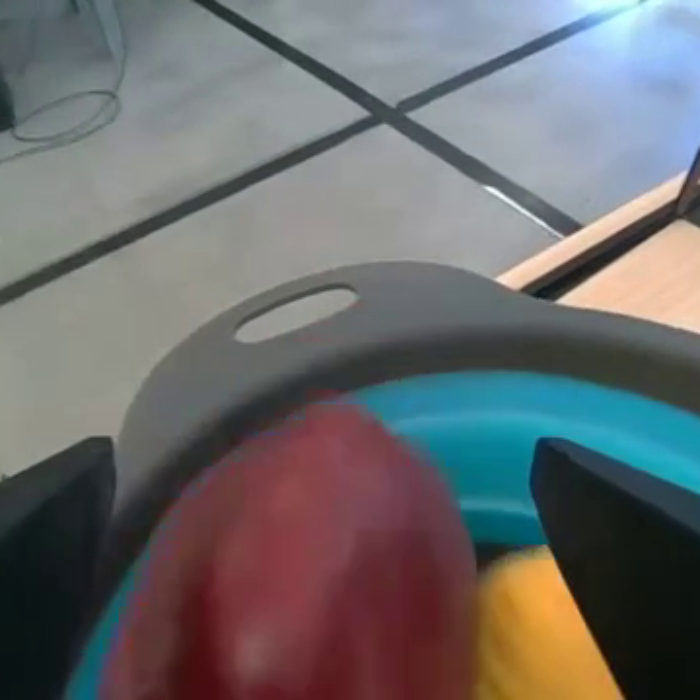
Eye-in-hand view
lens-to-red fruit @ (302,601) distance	0.107m
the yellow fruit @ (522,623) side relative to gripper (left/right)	Right
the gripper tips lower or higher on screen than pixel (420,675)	Higher
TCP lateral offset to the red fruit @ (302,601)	Left 0.006m
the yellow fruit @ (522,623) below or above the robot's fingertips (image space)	Below
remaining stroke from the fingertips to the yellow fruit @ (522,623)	0.009m
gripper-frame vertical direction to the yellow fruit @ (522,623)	Down
